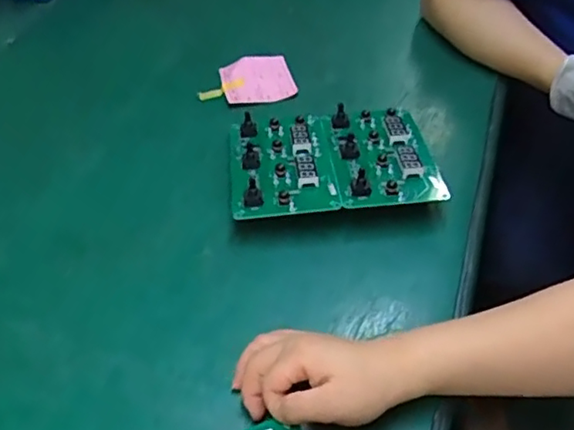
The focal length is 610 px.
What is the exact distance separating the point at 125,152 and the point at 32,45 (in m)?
0.27

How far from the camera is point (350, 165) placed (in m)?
0.61

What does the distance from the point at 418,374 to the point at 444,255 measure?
0.17 meters

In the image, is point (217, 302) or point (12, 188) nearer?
point (217, 302)

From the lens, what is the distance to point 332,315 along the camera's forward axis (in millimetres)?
534

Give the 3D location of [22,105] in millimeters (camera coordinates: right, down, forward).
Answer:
(-314, -130, 726)

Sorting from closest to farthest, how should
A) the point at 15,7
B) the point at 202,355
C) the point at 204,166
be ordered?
the point at 202,355 → the point at 204,166 → the point at 15,7

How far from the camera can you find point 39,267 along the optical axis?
0.56 metres

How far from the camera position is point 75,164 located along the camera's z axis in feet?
2.15

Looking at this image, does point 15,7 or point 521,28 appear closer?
point 521,28

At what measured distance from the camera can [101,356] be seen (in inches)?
19.79

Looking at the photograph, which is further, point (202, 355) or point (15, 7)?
point (15, 7)

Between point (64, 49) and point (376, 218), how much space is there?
500 mm

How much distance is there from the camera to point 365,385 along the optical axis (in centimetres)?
42.2

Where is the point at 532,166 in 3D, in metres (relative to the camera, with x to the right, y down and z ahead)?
(0.299, -0.059, 0.744)

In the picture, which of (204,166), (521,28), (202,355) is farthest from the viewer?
(521,28)

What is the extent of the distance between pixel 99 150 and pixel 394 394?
41.9cm

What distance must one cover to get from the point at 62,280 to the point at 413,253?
0.32 meters

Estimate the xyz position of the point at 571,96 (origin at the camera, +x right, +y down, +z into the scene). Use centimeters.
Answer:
(30.8, -12.8, 66.2)

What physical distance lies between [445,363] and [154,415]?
0.22 metres

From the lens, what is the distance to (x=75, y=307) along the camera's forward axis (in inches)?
21.06

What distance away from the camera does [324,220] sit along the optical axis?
0.57 m

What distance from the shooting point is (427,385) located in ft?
1.43
